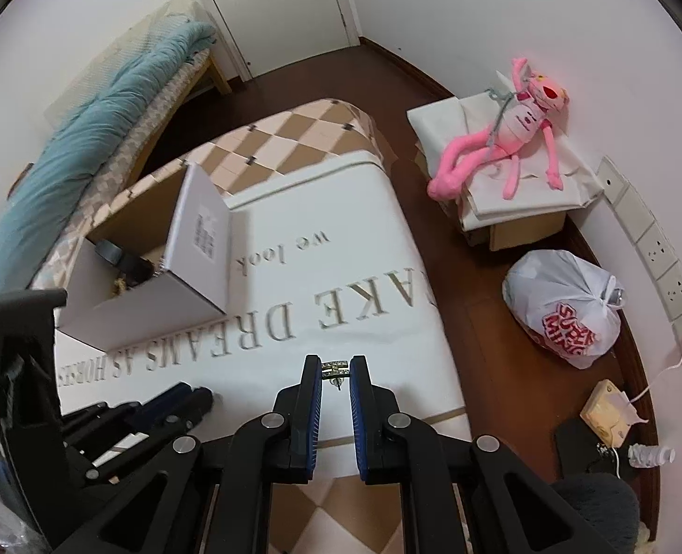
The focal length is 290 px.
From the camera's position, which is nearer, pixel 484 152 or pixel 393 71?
pixel 484 152

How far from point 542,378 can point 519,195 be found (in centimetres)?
39.5

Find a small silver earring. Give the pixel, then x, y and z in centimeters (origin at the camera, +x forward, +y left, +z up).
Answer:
[334,370], at (12.7, 0.3, -4.2)

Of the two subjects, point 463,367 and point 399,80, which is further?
point 399,80

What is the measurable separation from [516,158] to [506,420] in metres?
0.590

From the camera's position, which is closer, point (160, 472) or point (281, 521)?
point (160, 472)

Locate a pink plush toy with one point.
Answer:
(515, 131)

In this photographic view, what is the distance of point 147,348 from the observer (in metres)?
0.219

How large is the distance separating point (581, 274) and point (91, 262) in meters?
0.775

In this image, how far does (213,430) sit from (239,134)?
371 millimetres

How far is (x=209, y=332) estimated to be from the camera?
212 mm

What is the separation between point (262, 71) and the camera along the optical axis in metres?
1.743

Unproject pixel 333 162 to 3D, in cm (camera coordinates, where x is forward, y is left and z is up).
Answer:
(27.6, 0.7, 11.6)

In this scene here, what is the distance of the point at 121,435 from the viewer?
0.119 meters

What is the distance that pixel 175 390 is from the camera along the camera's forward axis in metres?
0.164

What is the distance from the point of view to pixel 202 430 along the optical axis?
0.173 meters

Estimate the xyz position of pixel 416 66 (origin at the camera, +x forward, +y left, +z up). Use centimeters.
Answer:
(112.9, -38.2, 105.4)

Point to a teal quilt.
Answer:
(102,127)

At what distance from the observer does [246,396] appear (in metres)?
0.180

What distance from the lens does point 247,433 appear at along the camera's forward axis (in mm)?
68
